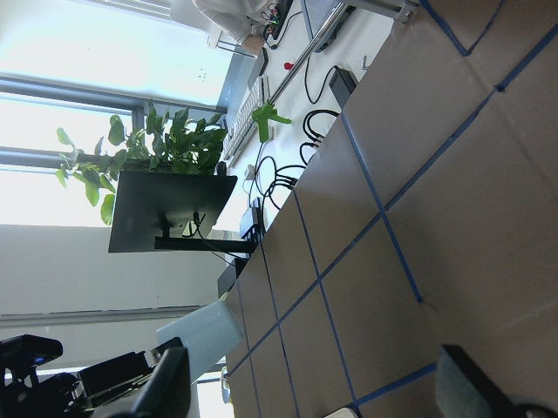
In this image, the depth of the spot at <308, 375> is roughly 85.5 centimetres.
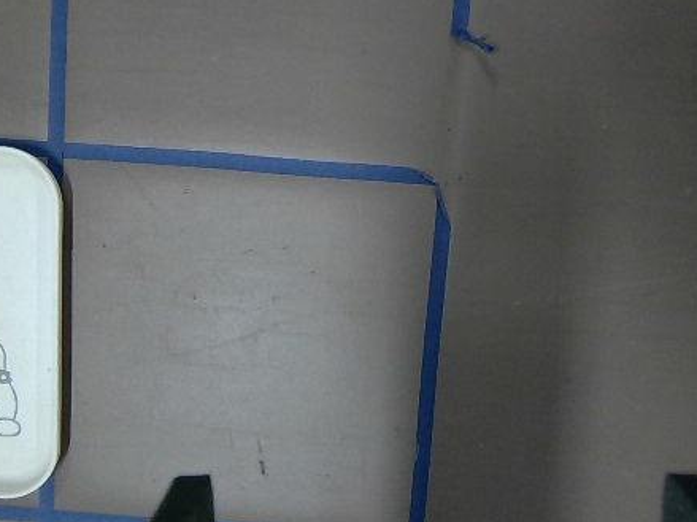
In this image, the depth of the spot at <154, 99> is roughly 44.9 centimetres.
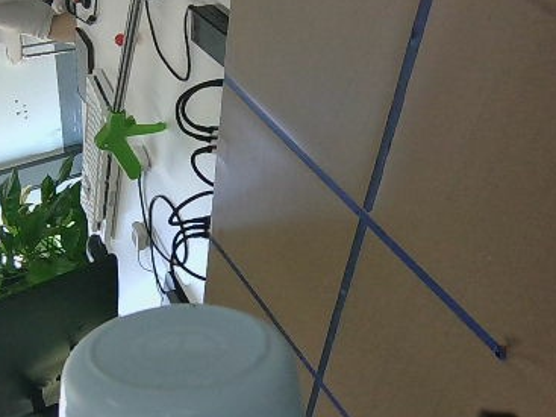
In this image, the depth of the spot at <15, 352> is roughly 108.6 centimetres.
